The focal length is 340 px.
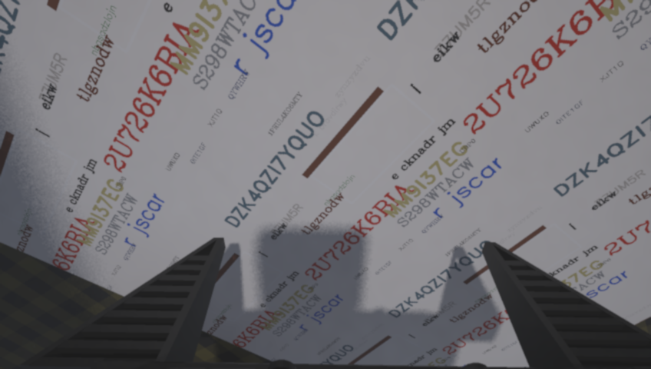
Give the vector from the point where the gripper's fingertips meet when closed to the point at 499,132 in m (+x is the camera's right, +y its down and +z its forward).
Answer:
(0.048, -0.037, 0.000)

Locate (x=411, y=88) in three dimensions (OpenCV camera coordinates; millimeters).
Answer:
(27, -30, 106)

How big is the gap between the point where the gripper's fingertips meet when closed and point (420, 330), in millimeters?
83

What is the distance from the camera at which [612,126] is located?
11.3 centimetres

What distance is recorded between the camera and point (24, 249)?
141 mm

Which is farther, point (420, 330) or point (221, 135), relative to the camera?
point (420, 330)

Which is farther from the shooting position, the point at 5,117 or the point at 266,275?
the point at 266,275

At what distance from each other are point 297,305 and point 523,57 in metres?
0.13

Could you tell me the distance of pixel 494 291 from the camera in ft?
0.50

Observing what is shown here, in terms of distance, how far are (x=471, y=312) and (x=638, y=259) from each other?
0.07 meters

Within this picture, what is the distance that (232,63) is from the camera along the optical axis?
10.3 centimetres

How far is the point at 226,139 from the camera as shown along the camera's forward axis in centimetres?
11.5

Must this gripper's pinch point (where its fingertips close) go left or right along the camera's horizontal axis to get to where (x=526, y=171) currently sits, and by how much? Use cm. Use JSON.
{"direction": "right", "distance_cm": 6.1}

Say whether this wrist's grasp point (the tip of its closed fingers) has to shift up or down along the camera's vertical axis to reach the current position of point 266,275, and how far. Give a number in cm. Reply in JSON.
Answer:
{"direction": "down", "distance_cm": 1.9}

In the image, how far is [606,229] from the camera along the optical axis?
0.442 ft

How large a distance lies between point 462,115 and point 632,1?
0.05 m

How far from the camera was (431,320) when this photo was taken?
163 millimetres

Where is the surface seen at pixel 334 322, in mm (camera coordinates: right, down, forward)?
(4, 66, 164)

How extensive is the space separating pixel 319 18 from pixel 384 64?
0.02 meters

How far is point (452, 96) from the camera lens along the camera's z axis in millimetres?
108

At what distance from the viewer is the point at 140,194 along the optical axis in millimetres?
127

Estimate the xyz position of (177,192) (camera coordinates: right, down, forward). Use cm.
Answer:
(-5.4, 0.3, 12.6)

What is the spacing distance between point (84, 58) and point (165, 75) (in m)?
0.02

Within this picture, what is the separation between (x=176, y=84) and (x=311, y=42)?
0.04 metres

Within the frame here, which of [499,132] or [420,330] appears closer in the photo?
[499,132]
